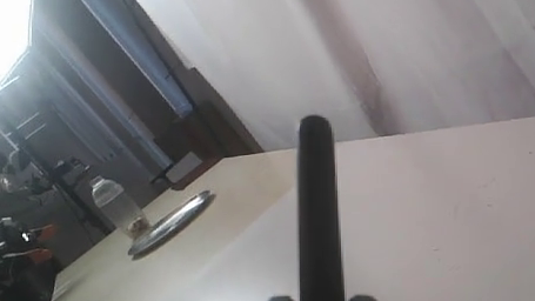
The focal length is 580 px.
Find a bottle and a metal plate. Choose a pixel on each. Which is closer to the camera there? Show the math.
Bottle: at (113, 200), depth ≈ 177.8 cm
Metal plate: at (169, 223), depth ≈ 157.7 cm
Comparison: 157.7 < 177.8
Answer: metal plate
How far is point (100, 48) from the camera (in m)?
3.736
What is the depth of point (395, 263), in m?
0.535
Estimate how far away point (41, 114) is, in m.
4.394
